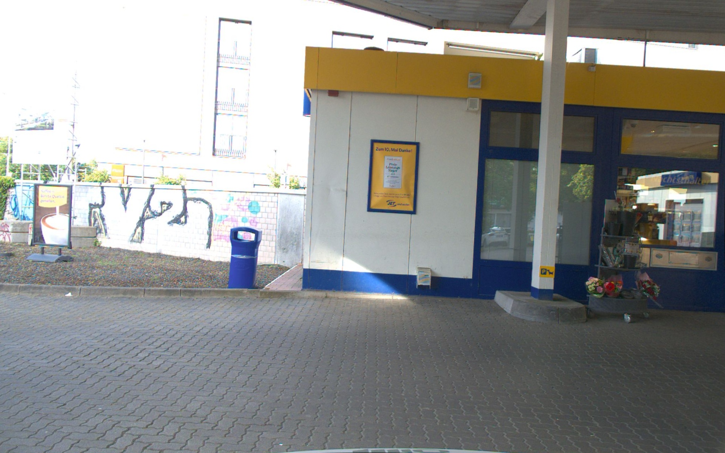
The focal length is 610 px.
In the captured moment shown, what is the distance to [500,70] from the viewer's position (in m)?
9.16

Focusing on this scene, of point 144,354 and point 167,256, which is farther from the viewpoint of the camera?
point 167,256

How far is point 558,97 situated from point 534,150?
1.14 m

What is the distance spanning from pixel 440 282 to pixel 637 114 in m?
3.83

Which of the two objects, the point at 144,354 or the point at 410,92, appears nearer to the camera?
the point at 144,354

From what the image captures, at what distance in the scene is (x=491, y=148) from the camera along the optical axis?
9260 millimetres

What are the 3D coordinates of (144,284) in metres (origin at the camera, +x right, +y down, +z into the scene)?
(-3.57, 0.94, 9.74)

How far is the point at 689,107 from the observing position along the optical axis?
9.18 metres

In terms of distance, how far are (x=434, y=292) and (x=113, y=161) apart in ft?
110

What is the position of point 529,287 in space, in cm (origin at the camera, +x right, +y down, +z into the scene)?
(246, 95, 931)

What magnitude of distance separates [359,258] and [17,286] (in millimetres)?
5350

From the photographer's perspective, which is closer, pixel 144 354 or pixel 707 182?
pixel 144 354

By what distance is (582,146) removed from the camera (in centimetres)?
935

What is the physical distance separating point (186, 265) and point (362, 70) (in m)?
6.65

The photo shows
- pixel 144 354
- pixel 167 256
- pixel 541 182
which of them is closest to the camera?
pixel 144 354

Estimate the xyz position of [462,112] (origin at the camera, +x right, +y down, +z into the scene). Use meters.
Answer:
(1.43, -1.60, 9.28)

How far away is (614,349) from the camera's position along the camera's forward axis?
665cm

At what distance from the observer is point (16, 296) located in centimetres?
932

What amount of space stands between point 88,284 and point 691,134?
1079 centimetres

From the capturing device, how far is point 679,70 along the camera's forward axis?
30.0ft

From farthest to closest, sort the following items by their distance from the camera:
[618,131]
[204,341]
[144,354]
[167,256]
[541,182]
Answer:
[167,256] > [618,131] > [541,182] > [204,341] > [144,354]

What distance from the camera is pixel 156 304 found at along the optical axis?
8.64 m

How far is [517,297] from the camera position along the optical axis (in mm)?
8398
